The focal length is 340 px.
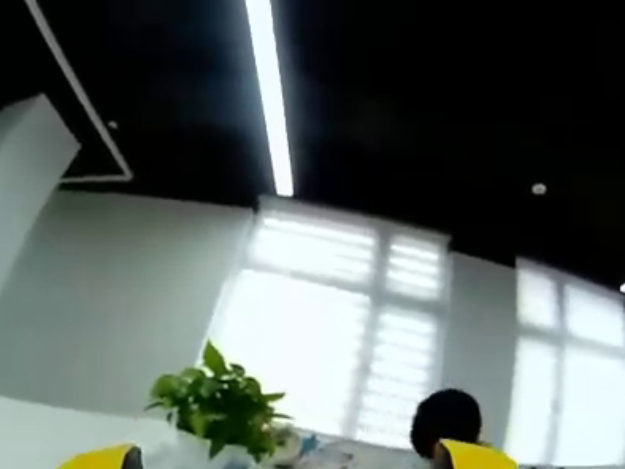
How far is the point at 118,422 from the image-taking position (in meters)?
0.99

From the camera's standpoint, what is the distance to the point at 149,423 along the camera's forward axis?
1.23 metres

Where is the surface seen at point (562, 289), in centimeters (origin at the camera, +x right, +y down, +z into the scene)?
(241.8, 38.5, 255.6)

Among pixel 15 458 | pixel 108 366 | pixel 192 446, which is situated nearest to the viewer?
pixel 15 458

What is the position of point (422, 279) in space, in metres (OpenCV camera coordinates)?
(0.908, 0.345, 2.643)

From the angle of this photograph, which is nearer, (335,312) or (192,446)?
(192,446)

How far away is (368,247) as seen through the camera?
278.8 cm

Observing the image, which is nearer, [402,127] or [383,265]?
[402,127]

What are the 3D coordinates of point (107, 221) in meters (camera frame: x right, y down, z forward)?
(-1.987, -0.208, 2.861)

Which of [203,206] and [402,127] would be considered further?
[203,206]

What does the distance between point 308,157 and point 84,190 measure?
8.186ft

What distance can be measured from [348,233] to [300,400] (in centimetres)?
141.4

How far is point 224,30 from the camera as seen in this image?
1829 mm

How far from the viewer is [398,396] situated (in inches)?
84.07

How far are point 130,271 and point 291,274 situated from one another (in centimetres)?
137.0

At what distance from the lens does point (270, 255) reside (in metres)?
2.73

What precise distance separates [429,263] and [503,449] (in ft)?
5.37

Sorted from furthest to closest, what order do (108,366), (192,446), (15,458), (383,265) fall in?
(383,265) > (108,366) > (192,446) > (15,458)

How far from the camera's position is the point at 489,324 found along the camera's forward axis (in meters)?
2.39

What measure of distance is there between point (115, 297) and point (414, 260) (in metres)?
2.53

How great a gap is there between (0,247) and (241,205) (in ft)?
6.96

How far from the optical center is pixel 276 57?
1.59 m

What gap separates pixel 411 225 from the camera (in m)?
2.94
